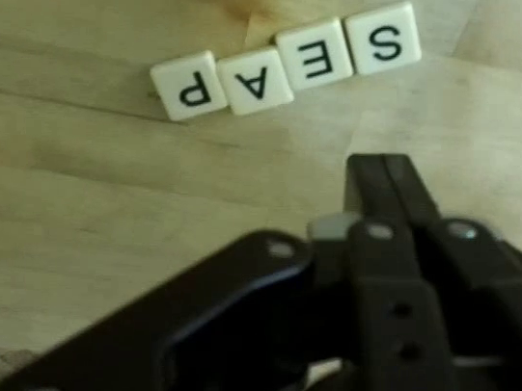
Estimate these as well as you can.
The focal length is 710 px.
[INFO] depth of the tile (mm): 205
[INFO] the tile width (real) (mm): 19
